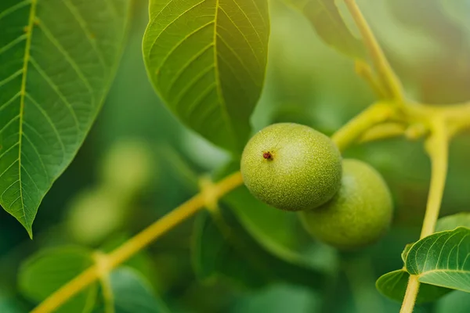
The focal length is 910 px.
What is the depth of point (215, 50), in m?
0.383
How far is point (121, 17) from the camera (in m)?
0.378
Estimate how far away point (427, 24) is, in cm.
57.8
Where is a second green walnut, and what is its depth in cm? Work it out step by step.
Pixel: (353, 210)
Endpoints: (324, 242), (381, 178)
Apparent span = sqrt((381 - 324)^2 + (242 - 178)^2) = 86 px
Physical span: about 3.9 cm
Depth = focal length * physical span / apparent span = 910 * 3.9 / 86 = 41.3 cm
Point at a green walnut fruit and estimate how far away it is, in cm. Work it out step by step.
Pixel: (291, 167)
Endpoints: (241, 156), (341, 176)
Apparent span = sqrt((341 - 241)^2 + (176 - 156)^2) = 102 px
Physical span: about 4.0 cm
Depth = focal length * physical span / apparent span = 910 * 4.0 / 102 = 35.7 cm
